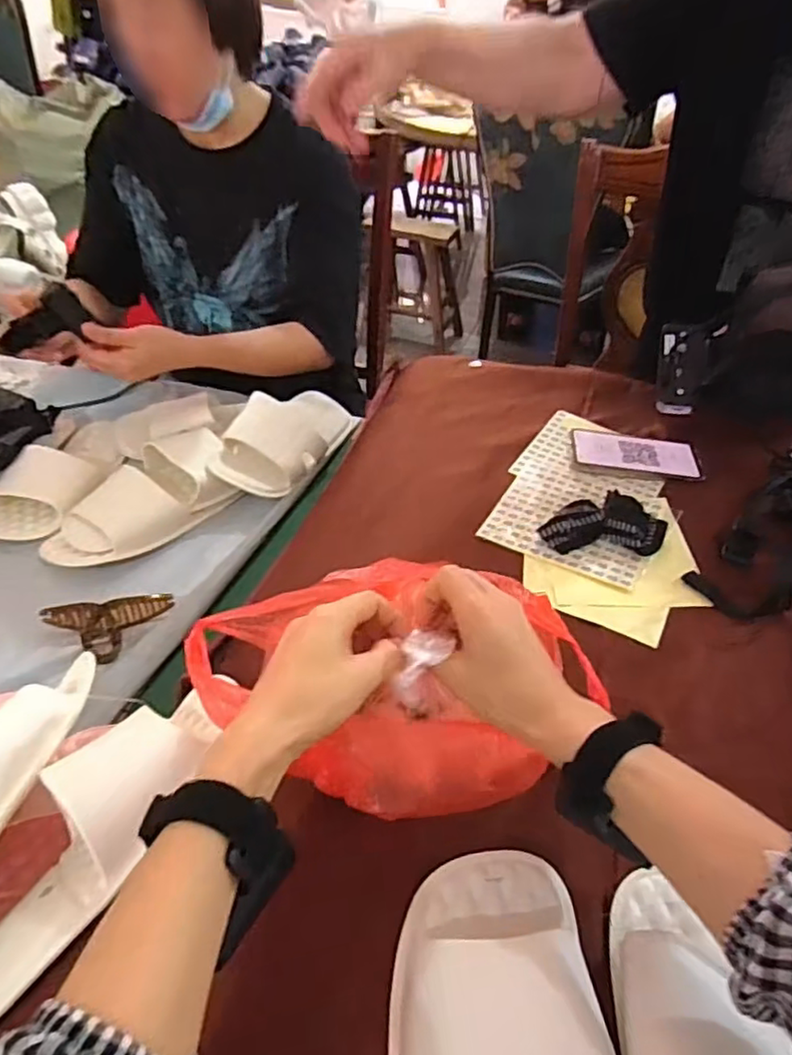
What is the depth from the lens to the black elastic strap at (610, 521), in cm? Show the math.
Edge pixels: (538, 528), (666, 532)
Real size across the line of sight ≈ 13.8 cm
Size in the image = √((666 − 538)² + (532 − 528)²) = 128 px
Focal length ≈ 630 px
Depth = focal length × real size / size in the image = 630 × 13.8 / 128 = 67.9 cm
